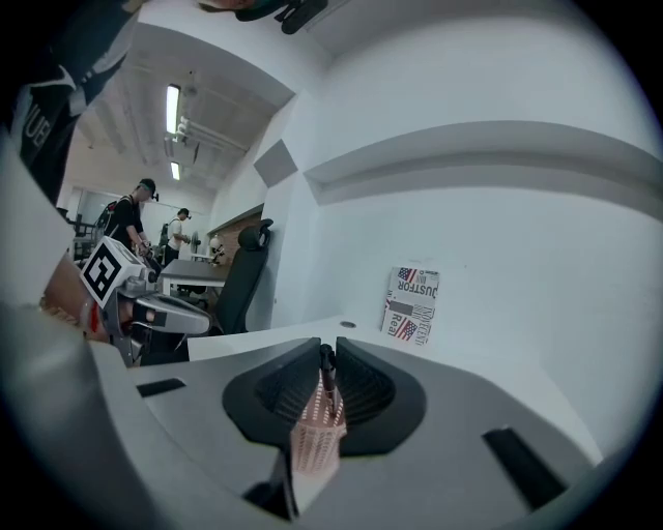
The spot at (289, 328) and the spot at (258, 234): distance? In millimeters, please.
476 millimeters.

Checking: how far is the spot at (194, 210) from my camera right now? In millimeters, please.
4167 millimeters.

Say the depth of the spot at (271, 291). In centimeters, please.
81.0 centimeters.

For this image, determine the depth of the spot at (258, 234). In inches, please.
28.1 inches.

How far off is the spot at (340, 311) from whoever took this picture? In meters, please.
0.745 meters.

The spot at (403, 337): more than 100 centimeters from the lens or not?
Nope.

